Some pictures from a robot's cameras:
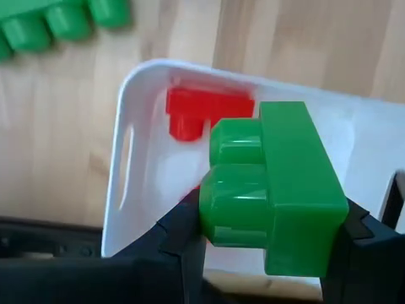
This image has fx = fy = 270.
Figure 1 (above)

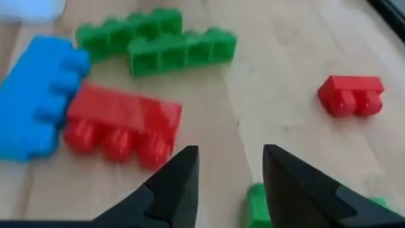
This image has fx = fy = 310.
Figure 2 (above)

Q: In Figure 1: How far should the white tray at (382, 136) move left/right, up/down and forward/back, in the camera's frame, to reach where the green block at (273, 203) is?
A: Left by 11.4 cm, then down by 2.7 cm, then back by 13.7 cm.
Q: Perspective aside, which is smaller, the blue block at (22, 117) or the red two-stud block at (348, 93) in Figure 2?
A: The red two-stud block.
